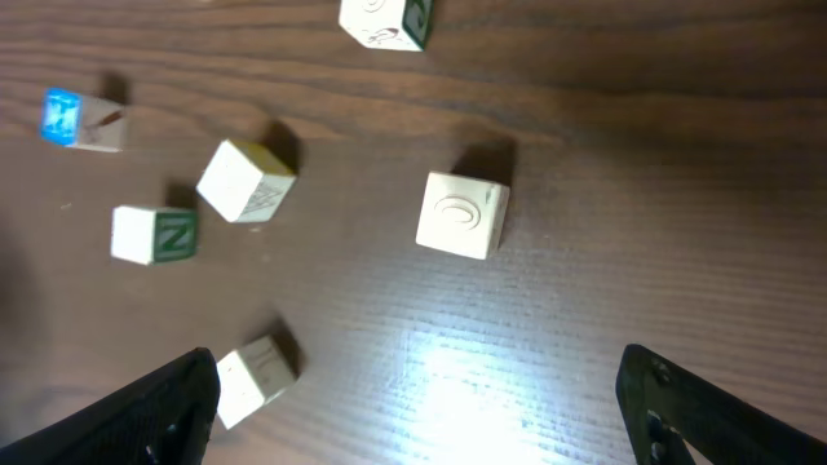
Operator: Tool tip moves 10 cm along its heading. Still short of the block near (467,200) afterwards? Answer in JSON.
Robot: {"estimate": false}
Operator: How far should the hand move laterally to line up with the block near (467,200)? (in cm) Answer in JSON. Positive means left.
Robot: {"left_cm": -2.2}
Operator: Are my fingertips within 60 cm of the blue-faced cube near (84,120)? Answer in JSON.
Robot: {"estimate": true}
